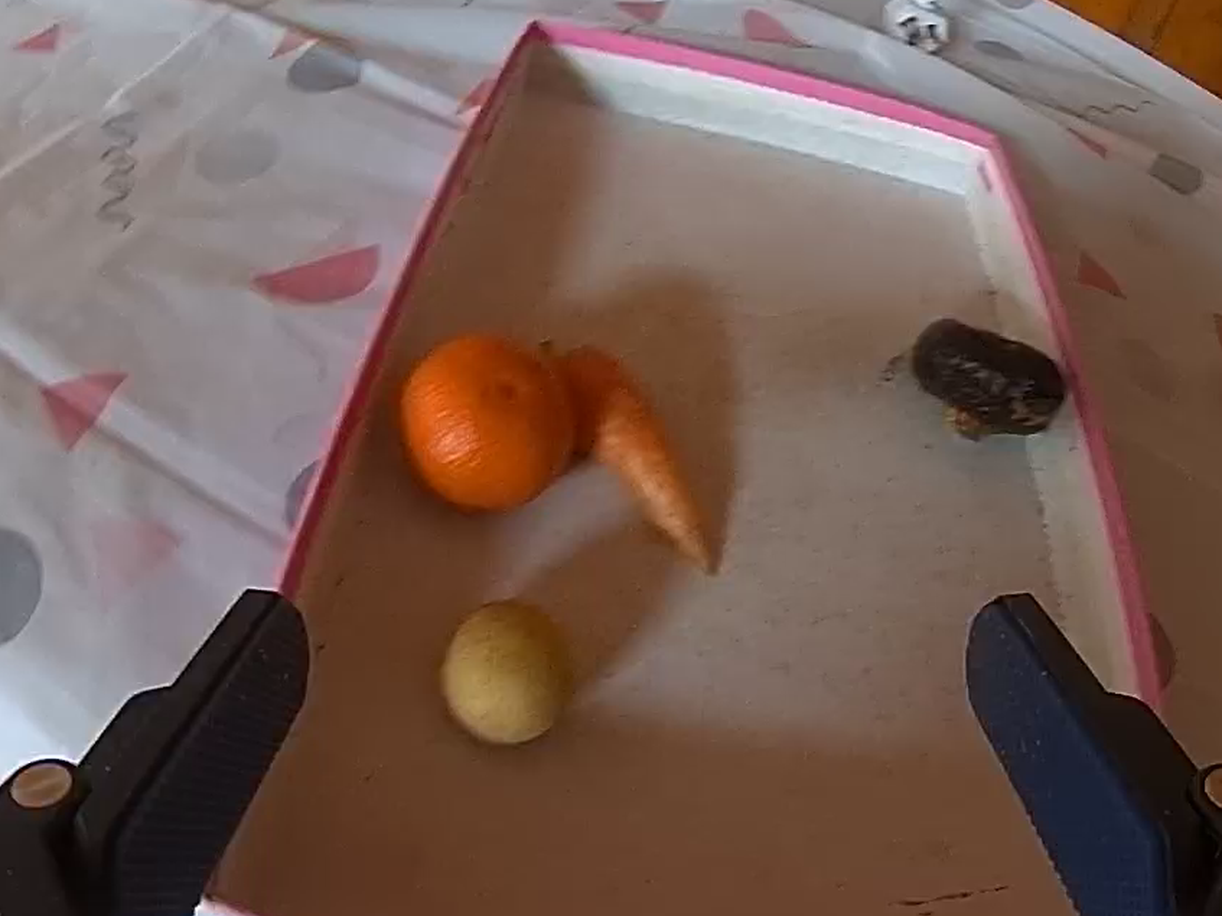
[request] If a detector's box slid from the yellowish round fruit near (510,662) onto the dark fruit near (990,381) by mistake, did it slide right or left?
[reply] right
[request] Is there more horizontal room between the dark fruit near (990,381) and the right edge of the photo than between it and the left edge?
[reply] no
